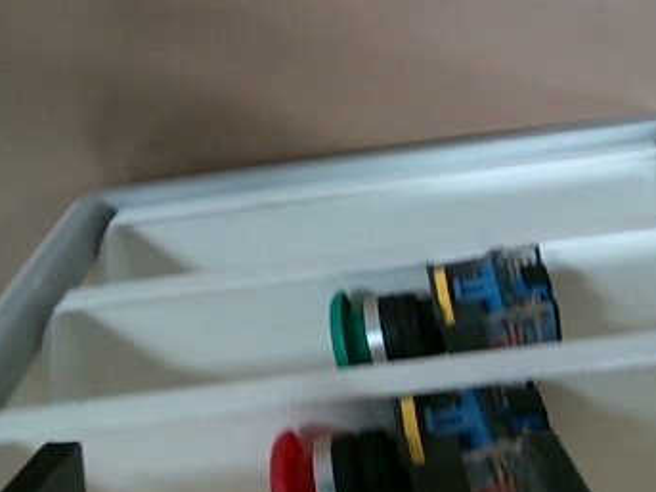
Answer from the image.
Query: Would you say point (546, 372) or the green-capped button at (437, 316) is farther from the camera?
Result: The green-capped button at (437, 316).
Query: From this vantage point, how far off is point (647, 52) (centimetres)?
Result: 31.0 centimetres.
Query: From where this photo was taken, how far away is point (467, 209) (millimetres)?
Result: 328 millimetres.
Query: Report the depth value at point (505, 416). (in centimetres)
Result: 20.1 centimetres.
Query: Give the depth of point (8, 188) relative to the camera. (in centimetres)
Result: 37.0 centimetres.
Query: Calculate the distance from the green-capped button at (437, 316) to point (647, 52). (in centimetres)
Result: 16.0 centimetres.
